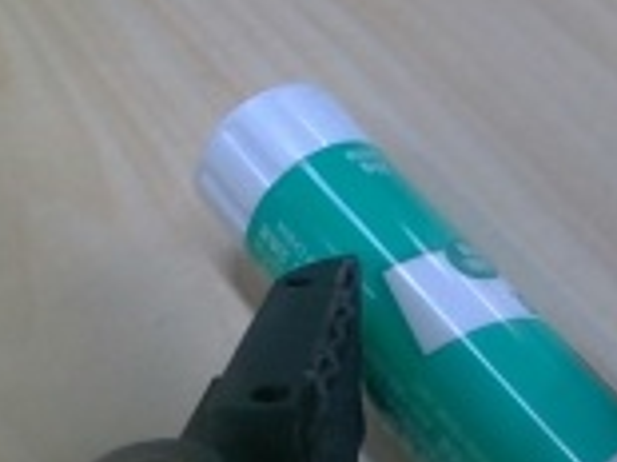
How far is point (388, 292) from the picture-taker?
0.095 meters

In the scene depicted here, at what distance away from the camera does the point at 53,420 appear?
0.440 feet

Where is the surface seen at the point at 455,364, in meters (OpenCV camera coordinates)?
(0.017, 0.015, 0.095)

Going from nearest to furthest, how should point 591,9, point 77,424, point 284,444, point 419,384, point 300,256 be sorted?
point 284,444 → point 419,384 → point 300,256 → point 77,424 → point 591,9

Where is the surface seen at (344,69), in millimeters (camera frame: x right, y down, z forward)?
(7, -30, 162)

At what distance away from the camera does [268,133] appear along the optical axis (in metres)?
0.124

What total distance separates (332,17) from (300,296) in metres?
0.096

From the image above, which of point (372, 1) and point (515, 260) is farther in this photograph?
point (372, 1)

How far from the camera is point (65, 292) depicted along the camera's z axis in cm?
14.6

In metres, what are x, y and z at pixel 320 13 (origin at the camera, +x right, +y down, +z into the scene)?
(0.003, -0.042, 0.171)

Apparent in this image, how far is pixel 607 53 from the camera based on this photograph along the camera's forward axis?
0.154 m

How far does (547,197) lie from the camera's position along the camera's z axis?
14.0 centimetres

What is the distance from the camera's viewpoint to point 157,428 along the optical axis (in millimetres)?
130

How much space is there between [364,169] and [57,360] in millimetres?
58

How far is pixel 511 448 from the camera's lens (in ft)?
0.322

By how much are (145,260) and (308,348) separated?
0.075 m

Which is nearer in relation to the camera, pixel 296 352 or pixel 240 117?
pixel 296 352

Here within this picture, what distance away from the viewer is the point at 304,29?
0.555 ft

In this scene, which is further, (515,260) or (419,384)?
(515,260)

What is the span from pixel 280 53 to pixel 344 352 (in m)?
0.092

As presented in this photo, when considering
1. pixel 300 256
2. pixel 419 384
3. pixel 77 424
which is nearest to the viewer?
pixel 419 384

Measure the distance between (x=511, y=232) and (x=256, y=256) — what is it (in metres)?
0.041
